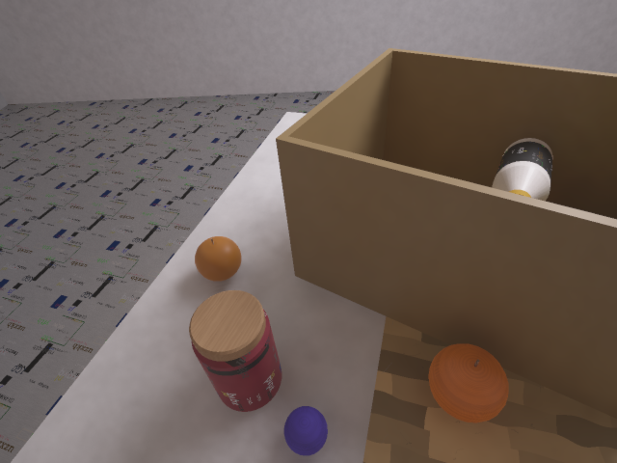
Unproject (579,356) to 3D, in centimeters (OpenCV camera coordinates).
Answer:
(25.3, 11.6, 33.7)

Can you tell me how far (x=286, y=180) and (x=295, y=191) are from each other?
0.050 feet

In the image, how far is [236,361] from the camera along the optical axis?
318mm

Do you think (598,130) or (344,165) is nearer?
(344,165)

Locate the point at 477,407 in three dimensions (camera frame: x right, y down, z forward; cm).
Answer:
(15.4, 16.0, 32.9)

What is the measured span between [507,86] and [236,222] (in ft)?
1.48

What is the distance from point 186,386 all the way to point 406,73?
52.6cm

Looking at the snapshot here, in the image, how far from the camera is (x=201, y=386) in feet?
1.36

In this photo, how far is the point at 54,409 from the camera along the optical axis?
1.335ft

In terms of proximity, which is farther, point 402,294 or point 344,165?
point 402,294

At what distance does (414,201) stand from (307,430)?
0.766 ft

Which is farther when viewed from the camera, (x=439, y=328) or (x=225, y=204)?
(x=225, y=204)

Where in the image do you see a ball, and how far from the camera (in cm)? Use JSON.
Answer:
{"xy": [306, 430], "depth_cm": 33.5}

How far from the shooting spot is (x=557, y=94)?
46.5 cm

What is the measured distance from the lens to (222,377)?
0.33 metres

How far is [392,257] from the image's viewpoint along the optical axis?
0.39m

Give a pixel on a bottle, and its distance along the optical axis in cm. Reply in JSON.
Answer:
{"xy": [525, 169], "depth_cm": 42.8}

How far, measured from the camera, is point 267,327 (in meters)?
0.34

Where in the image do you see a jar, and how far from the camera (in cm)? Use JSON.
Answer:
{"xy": [236, 349], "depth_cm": 30.9}

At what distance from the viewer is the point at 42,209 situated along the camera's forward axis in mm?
2252
